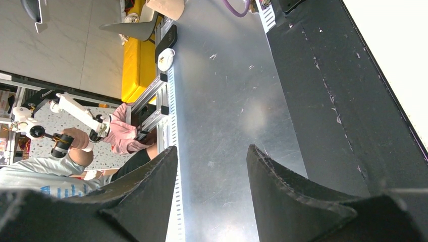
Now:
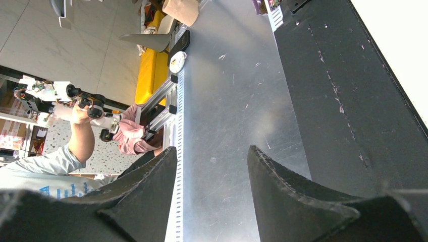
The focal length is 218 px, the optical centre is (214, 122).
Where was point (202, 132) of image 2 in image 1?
[197, 135]
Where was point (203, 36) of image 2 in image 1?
[191, 32]
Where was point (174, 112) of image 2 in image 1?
[167, 113]
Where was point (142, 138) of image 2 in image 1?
[135, 139]
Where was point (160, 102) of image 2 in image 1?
[150, 101]
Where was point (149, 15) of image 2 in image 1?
[129, 1]
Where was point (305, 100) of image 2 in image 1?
[302, 108]
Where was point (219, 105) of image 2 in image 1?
[213, 108]
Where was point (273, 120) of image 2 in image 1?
[270, 127]
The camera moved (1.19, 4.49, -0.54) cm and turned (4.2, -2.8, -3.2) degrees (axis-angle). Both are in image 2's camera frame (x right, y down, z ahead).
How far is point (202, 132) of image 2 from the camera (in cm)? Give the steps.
In image 1: (197, 135)
Lens distortion: small
With the camera's turn undone = (197, 135) rotated by (-4.2, 2.8, 3.2) degrees = (206, 150)
Parallax in y = 150 - 132 = 18 px
Pixels from centre = 150 - 122 = 28 px
Depth = (focal length * move down - pixels from centre * move ahead) / parallax = (218 * 4.49 - 28 * (-0.54)) / 18 = (978.82 - (-15.12)) / 18 = 993.94 / 18 = 55.2 cm
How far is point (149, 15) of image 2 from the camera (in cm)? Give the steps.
In image 1: (129, 1)
Lens distortion: small
With the camera's turn undone = (129, 1) rotated by (-4.2, 2.8, 3.2) degrees = (150, 19)
Parallax in y = 19 - 15 = 4 px, too small to triangulate
Estimated depth ≈ 306.3 cm
